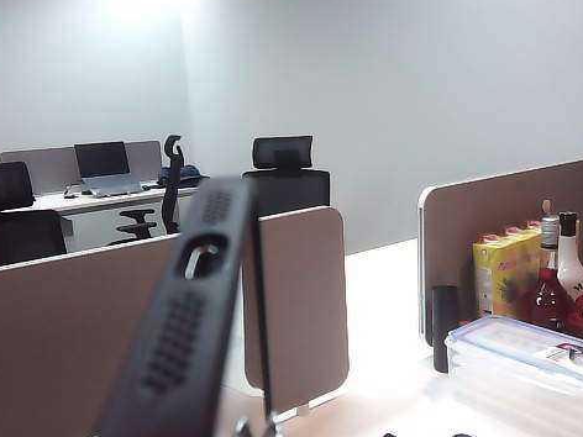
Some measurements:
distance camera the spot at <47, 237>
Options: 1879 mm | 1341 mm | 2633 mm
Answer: 1879 mm
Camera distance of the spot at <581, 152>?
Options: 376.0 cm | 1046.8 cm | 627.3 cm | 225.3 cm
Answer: 225.3 cm
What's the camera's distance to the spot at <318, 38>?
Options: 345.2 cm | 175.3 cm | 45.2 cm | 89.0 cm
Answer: 345.2 cm
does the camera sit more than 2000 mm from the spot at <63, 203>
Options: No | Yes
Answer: Yes
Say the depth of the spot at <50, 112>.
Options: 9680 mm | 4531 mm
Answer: 4531 mm
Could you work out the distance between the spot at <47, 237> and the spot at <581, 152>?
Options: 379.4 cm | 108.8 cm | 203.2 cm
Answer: 203.2 cm
